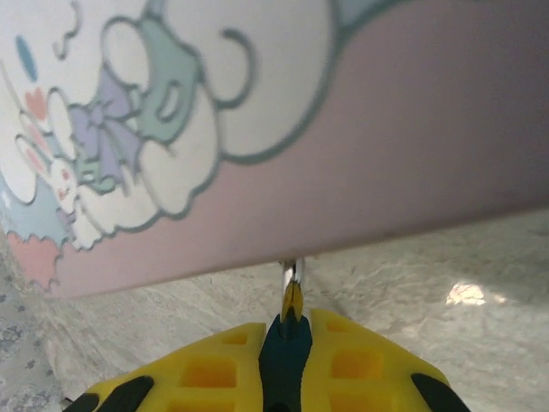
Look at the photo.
(1) Estimate the camera's range to the dark teal padlock at [282, 364]. A rough figure will do. Say it as you would aloud.
Solution: Seven centimetres
(2) Estimate the camera's range to pixel [110, 362]. A rough figure will do. Say it as you would aloud.
Solution: Thirty-four centimetres
(3) Estimate the camera's range to pixel [158, 337]. A rough figure will do. Say it as you would aloud.
Solution: Twenty-five centimetres
(4) Estimate the camera's range to pixel [389, 274]. A rough figure will do. Say it as you would aloud.
Solution: Eleven centimetres
